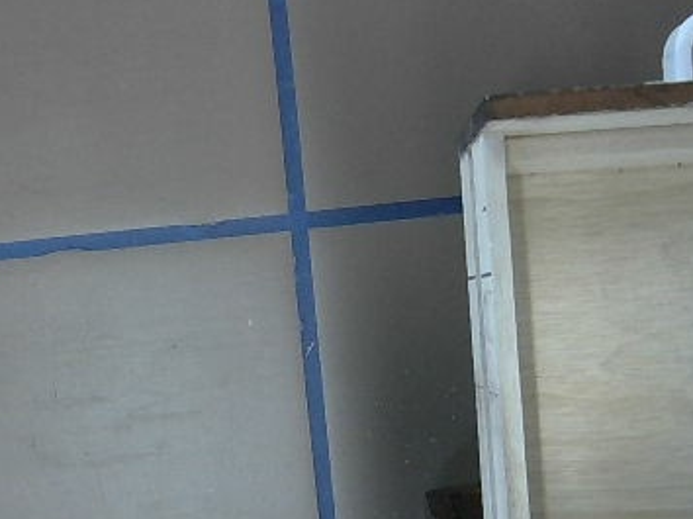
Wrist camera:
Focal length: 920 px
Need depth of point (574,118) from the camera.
351 mm.

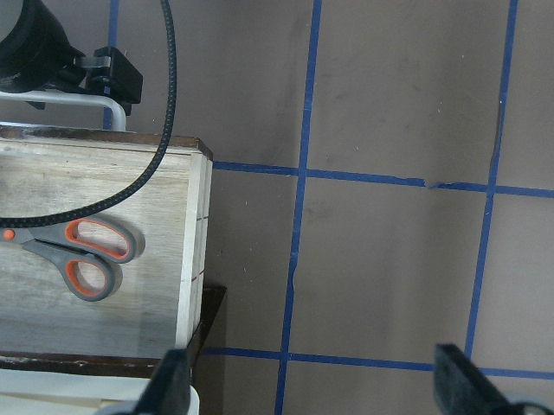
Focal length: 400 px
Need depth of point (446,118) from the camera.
494 mm.

